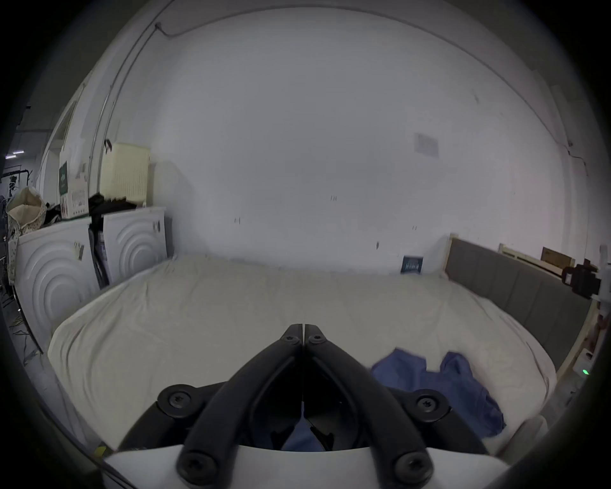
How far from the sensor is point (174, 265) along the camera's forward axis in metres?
0.891

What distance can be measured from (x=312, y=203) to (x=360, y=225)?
35.3 cm

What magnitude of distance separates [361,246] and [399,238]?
0.291m

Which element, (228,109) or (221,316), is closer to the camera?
(221,316)

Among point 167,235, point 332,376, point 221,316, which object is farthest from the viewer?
point 167,235

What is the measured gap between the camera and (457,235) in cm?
107.4

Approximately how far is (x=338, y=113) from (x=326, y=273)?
1076mm

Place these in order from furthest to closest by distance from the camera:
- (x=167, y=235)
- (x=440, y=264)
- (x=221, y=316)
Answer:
(x=167, y=235)
(x=440, y=264)
(x=221, y=316)

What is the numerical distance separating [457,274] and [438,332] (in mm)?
702

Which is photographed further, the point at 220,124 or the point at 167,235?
the point at 167,235

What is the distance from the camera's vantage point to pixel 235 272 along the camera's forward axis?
936mm

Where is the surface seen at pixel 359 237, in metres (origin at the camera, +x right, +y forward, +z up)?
(0.362, 1.196, 0.053)

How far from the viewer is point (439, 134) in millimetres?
984

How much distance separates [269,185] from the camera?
3.771 feet

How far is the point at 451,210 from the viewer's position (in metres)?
1.109

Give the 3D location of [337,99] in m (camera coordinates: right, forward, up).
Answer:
(0.221, 0.989, 1.018)

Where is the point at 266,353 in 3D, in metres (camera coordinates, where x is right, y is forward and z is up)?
(-0.018, 0.074, -0.051)

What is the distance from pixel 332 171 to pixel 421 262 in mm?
946

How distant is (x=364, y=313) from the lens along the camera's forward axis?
0.665 m

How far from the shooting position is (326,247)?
1.221 m

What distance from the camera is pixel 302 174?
1.126 m

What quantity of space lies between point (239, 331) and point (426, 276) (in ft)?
4.029

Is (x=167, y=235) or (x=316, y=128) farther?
(x=167, y=235)
